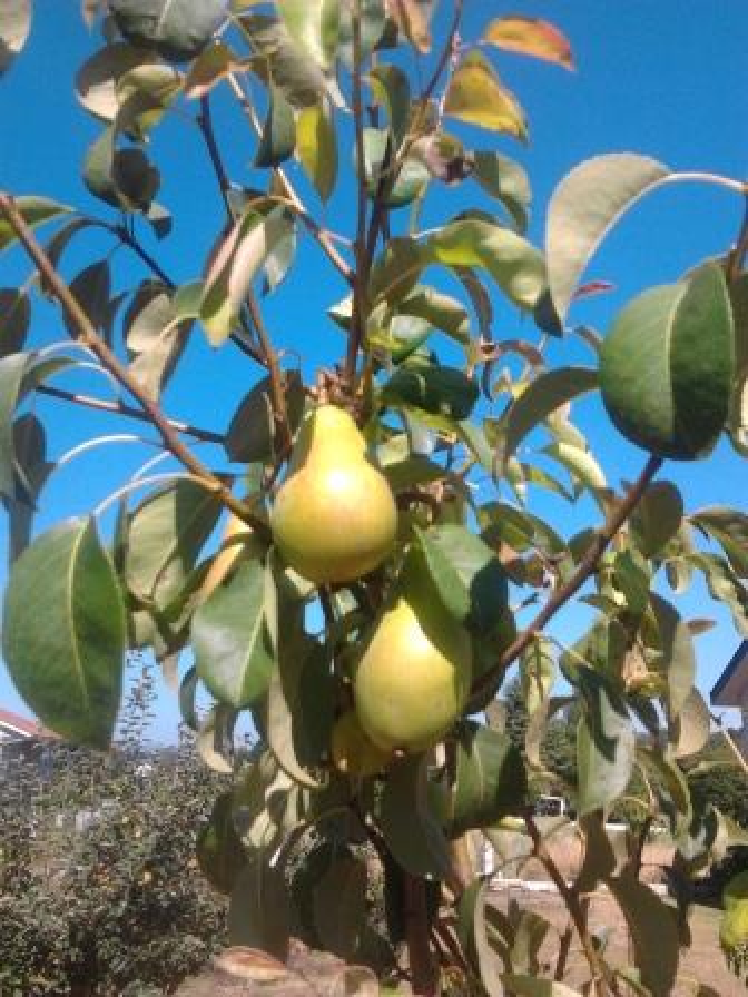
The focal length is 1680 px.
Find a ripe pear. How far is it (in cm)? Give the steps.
Location: (412, 673)
Edges: (399, 748), (430, 586)
Span in pixels = √((430 - 399)² + (748 - 586)²) = 165 px
True span ≈ 8.4 cm
Depth = focal length · true span / span in pixels = 1680 · 8.4 / 165 = 85.5 cm
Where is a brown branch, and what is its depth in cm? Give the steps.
Location: (577, 575)
Edges: (479, 693), (662, 461)
Span in pixels = √((662 - 479)² + (693 - 461)²) = 295 px
True span ≈ 14.2 cm
Depth = focal length · true span / span in pixels = 1680 · 14.2 / 295 = 80.9 cm
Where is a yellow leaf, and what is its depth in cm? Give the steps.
Location: (530, 38)
Edges: (488, 25), (571, 52)
Span in pixels = √((571 - 488)² + (52 - 25)²) = 87 px
True span ≈ 4.5 cm
Depth = focal length · true span / span in pixels = 1680 · 4.5 / 87 = 86.9 cm
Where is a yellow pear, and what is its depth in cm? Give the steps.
Location: (332, 504)
Edges: (328, 406), (337, 581)
Span in pixels = √((337 - 328)² + (581 - 406)²) = 175 px
True span ≈ 8.7 cm
Depth = focal length · true span / span in pixels = 1680 · 8.7 / 175 = 83.5 cm
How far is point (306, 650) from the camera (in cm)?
87.8
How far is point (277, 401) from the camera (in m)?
0.913
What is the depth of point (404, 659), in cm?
84.9
